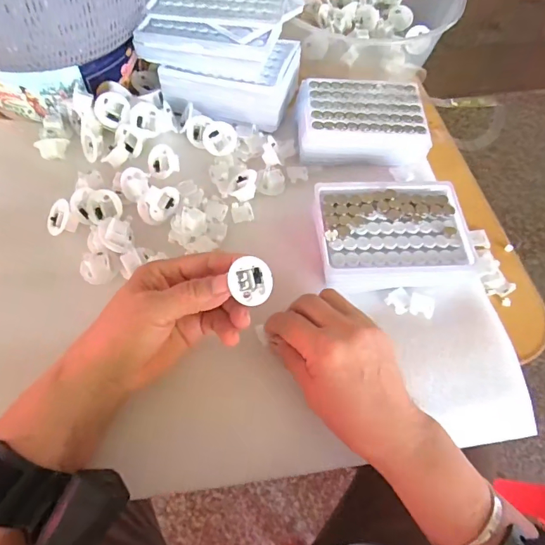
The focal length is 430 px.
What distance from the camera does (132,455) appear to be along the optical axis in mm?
299

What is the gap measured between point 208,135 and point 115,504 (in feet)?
1.082

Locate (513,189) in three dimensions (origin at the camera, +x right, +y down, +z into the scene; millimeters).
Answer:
(775, -268, 1372)

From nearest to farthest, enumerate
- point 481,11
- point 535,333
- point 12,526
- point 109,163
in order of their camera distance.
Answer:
1. point 12,526
2. point 535,333
3. point 109,163
4. point 481,11

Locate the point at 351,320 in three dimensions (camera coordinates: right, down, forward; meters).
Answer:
(0.055, 0.034, 0.299)

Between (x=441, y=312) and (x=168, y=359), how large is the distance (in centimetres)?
23.1

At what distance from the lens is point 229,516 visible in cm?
91.0

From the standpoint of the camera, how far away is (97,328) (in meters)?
0.278

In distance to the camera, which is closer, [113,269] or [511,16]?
[113,269]

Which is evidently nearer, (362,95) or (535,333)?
(535,333)

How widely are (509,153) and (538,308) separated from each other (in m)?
1.275

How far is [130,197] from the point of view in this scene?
0.400 m

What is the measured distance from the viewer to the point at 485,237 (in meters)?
0.421

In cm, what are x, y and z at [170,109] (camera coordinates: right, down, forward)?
(-10.7, -17.1, 44.9)

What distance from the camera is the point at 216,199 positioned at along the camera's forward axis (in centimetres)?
41.8

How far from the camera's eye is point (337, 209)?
37.7 centimetres

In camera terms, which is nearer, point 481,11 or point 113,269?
point 113,269

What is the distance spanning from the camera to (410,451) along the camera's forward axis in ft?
0.899

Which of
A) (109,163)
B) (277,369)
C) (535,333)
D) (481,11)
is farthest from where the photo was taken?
(481,11)

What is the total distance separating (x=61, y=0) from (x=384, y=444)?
402 millimetres

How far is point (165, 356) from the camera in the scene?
1.034 feet

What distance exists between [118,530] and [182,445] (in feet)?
0.640

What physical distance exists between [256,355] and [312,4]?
1.618ft
